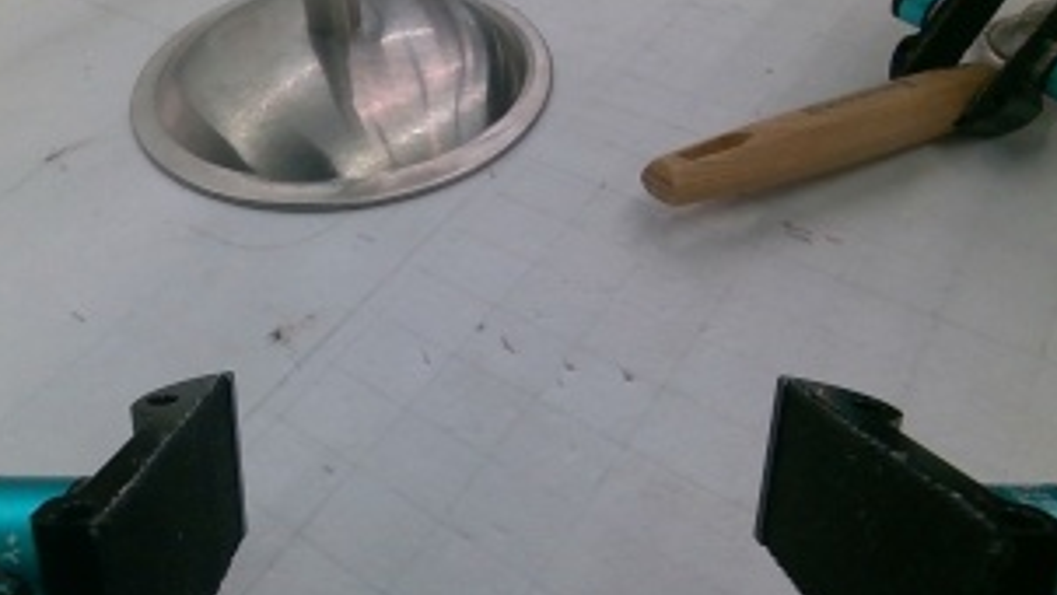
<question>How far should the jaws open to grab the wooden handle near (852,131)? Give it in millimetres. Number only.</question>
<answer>19</answer>
